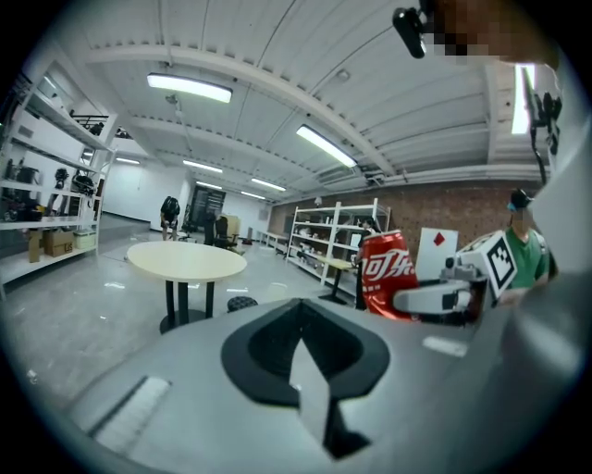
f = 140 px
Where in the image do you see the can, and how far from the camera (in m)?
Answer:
(388,273), 0.14 m
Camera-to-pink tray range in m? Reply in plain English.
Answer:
I can't answer that: there isn't a pink tray in the photo.
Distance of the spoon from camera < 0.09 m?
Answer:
This image doesn't seem to have a spoon in it.
